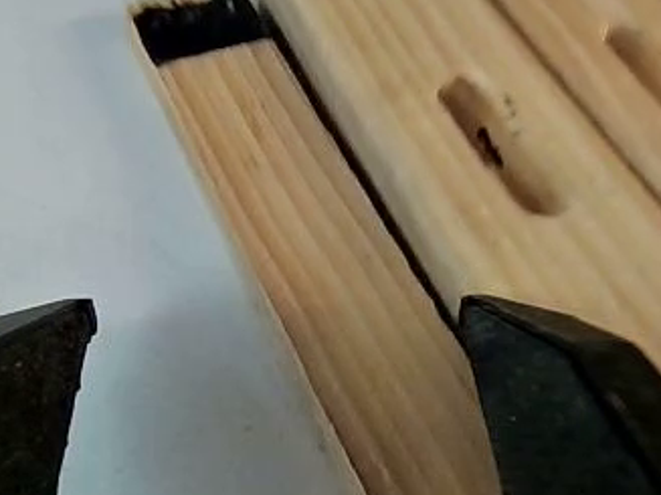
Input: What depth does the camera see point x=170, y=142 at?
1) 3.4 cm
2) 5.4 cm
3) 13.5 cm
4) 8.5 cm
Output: 3
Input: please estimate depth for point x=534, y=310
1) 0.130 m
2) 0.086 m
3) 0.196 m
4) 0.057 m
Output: 2
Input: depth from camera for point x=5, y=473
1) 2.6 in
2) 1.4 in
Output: 1
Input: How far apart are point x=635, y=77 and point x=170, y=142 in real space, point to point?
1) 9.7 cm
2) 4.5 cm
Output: 1
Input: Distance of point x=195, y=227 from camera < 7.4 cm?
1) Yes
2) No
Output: 2
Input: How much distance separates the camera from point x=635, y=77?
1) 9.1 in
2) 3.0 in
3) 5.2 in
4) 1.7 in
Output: 3
